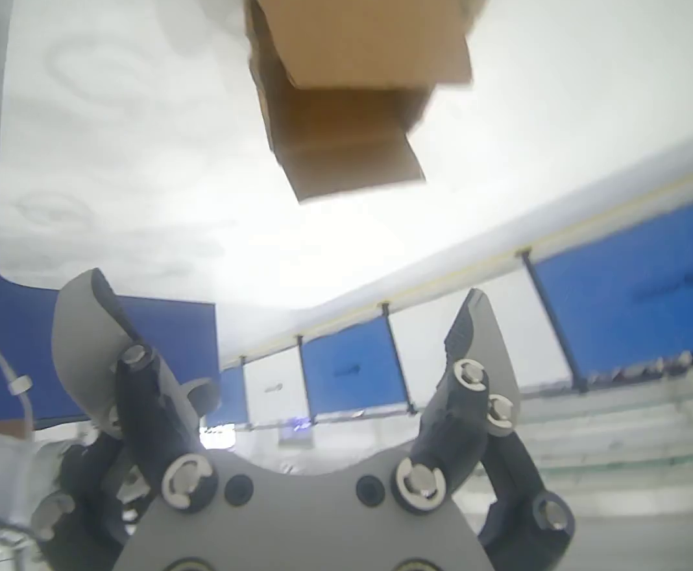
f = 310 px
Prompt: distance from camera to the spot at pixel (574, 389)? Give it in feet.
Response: ~7.7 ft

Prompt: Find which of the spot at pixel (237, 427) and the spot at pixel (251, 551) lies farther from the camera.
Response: The spot at pixel (237, 427)

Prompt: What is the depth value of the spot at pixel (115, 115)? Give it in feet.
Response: ~0.6 ft

